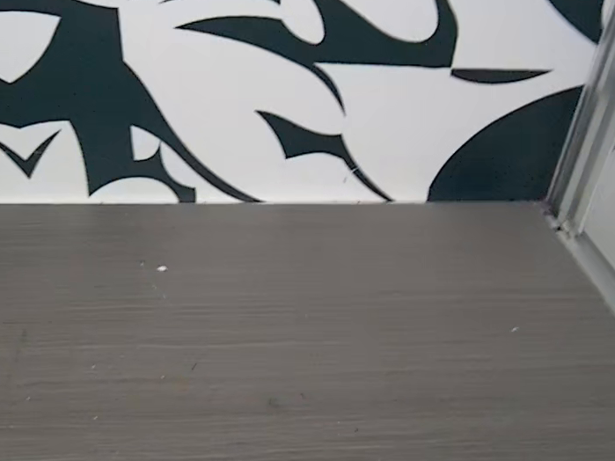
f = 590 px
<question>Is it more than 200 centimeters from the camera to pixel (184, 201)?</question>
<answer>No</answer>
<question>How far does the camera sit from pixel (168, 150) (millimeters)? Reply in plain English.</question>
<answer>The distance between the lens and pixel (168, 150) is 627 millimeters.</answer>
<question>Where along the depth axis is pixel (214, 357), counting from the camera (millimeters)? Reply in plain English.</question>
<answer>Pixel (214, 357) sits 444 millimeters from the camera.</answer>
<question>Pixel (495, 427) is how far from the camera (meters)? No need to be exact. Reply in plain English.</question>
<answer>The estimated depth of pixel (495, 427) from the camera is 0.42 meters.</answer>
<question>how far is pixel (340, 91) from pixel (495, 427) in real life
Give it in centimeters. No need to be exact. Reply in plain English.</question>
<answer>distance from pixel (495, 427) to pixel (340, 91) is roughly 34 centimeters</answer>
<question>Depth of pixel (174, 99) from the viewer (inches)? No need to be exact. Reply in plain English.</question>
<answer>Pixel (174, 99) has a depth from the camera of 24 inches.</answer>
